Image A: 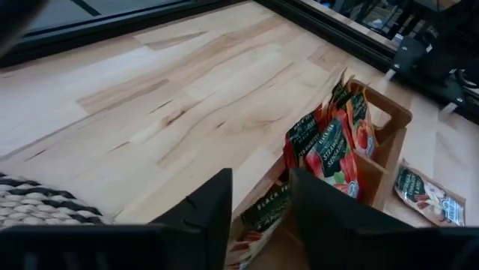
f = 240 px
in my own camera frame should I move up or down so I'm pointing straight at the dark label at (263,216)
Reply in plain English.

Down, in its own frame.

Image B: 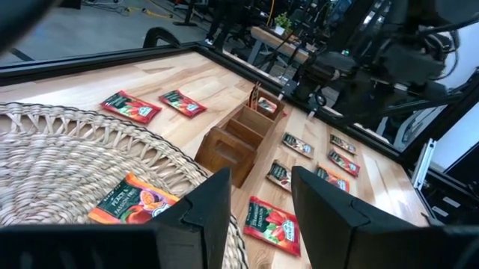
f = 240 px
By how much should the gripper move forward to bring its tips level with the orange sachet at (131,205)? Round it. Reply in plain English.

Roughly 0.10 metres.

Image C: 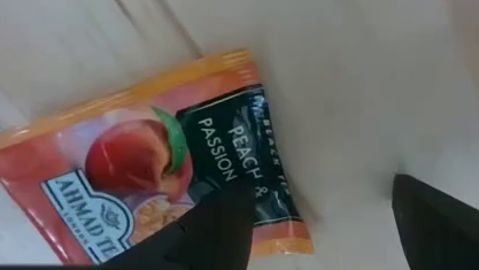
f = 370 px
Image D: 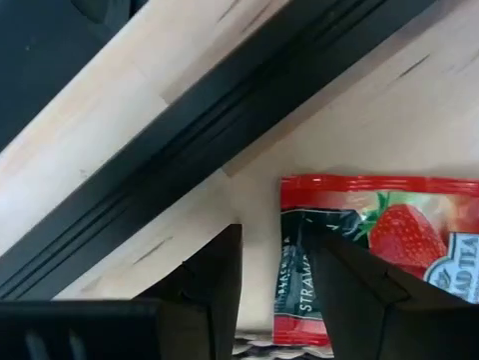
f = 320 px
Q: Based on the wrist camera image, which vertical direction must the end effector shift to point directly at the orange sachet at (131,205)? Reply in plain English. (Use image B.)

Direction: down.

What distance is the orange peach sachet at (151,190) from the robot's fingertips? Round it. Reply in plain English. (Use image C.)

0.05 metres in a straight line.

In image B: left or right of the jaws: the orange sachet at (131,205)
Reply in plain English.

left

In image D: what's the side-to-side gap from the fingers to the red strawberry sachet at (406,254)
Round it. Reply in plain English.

Just about 0.04 metres right.

